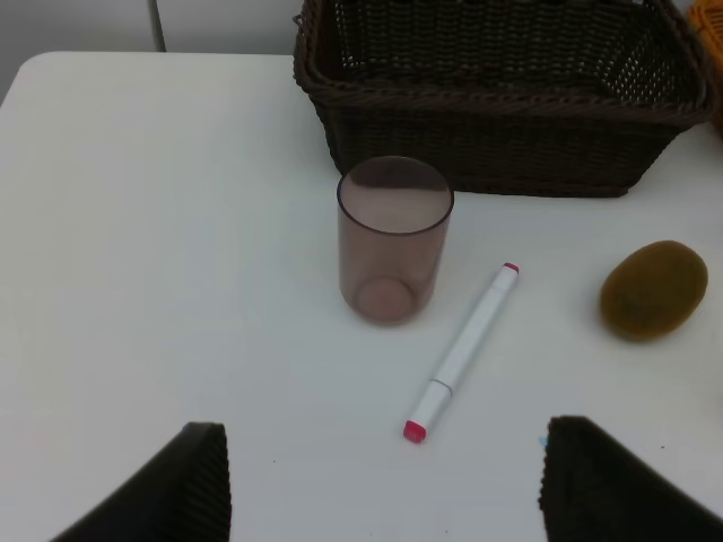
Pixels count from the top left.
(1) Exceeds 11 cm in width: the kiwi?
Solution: No.
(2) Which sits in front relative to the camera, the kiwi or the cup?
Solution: The cup.
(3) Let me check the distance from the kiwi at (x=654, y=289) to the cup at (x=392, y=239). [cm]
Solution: 18.9 cm.
